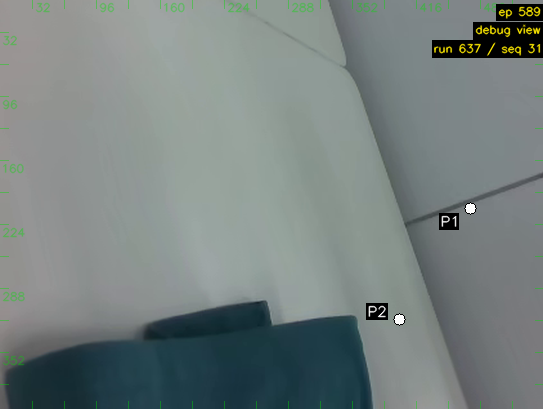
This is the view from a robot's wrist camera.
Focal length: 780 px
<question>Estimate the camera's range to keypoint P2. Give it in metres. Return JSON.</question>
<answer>{"value_m": 0.797}</answer>
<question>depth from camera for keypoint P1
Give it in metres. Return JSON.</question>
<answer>{"value_m": 0.919}</answer>
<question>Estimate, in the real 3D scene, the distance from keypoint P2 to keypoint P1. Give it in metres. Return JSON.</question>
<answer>{"value_m": 0.193}</answer>
